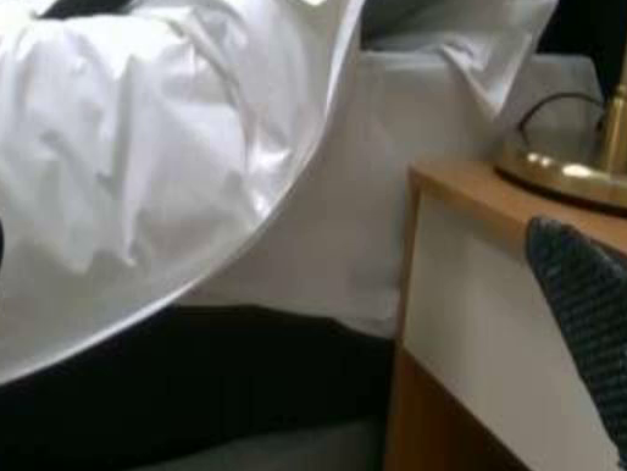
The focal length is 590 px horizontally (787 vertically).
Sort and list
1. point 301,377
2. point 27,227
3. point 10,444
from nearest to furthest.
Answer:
point 27,227 → point 10,444 → point 301,377

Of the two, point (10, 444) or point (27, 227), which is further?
point (10, 444)

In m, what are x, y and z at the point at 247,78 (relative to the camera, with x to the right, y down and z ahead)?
(-0.061, -0.106, 0.536)

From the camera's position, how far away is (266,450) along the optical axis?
0.733 m

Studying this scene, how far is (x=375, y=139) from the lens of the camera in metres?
0.668

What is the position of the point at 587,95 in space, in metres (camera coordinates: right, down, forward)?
(0.317, -0.124, 0.766)

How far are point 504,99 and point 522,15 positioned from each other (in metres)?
0.089

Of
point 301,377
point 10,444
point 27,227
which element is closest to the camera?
point 27,227

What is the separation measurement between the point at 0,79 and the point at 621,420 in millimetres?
515

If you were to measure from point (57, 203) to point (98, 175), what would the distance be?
39mm

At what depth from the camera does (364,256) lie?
0.688 m

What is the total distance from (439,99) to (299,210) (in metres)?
0.189

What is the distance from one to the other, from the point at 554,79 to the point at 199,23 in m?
0.433

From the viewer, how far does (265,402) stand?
718mm

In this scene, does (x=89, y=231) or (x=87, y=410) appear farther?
(x=87, y=410)

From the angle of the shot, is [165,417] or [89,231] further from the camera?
[165,417]

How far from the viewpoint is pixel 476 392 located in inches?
24.52

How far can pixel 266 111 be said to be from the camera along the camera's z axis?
1.746 feet

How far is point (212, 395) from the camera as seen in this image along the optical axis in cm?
67.8

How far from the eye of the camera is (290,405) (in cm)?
73.9

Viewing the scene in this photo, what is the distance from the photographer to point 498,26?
0.726m

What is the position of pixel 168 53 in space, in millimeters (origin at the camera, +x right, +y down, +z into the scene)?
(-135, -127, 541)

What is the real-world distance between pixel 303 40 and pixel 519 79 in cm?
31.6
